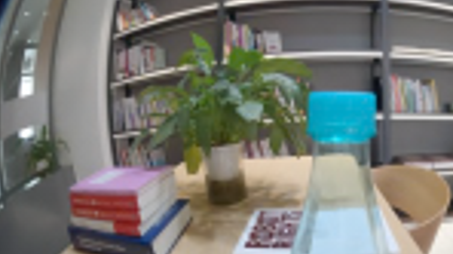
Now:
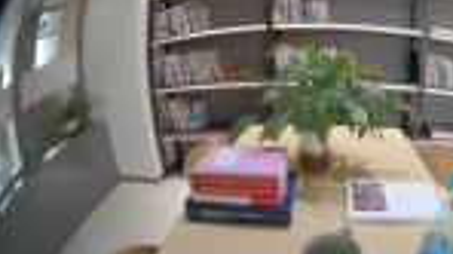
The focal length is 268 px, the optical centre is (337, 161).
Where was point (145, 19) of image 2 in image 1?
[105, 60]
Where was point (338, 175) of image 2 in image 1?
[250, 207]
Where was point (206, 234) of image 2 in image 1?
out of view
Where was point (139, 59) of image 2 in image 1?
[98, 101]
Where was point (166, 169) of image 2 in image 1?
hidden
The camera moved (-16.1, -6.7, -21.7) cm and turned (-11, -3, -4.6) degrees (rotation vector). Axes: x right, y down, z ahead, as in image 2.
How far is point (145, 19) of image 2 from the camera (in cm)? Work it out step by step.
In image 1: (105, 60)
Lens distortion: too large to triangulate
Depth: about 148.2 cm
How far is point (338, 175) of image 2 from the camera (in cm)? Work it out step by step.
In image 1: (250, 207)
Lens distortion: small
With the camera's turn undone = (250, 207) rotated by (11, 3, 4.6) degrees = (265, 148)
Parallax in x = 265 - 338 = -73 px
Pixels from centre = 265 - 337 = -72 px
Depth = (focal length * move right - pixels from centre * move ahead) / parallax = (268 * (-16.1) - (-72) * (-21.7)) / (-73) = (-4314.8 - 1562.4) / (-73) = -5877.2 / (-73) = 80.5 cm
